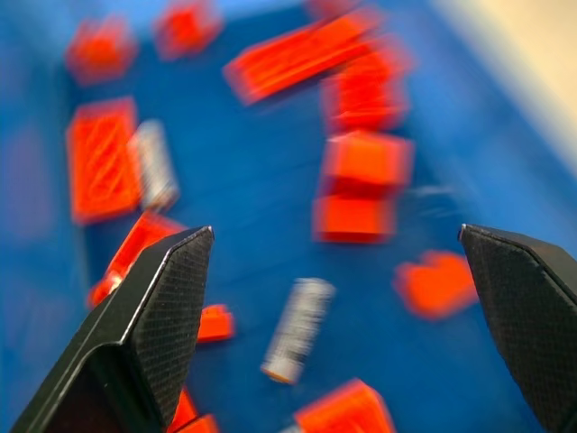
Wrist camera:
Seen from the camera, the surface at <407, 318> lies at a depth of 15.9 cm.
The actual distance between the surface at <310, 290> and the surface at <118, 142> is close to 13.2 cm.
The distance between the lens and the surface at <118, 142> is 19.6 cm.
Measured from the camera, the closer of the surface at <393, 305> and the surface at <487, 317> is the surface at <487, 317>.
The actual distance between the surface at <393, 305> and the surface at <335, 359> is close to 3.6 cm.
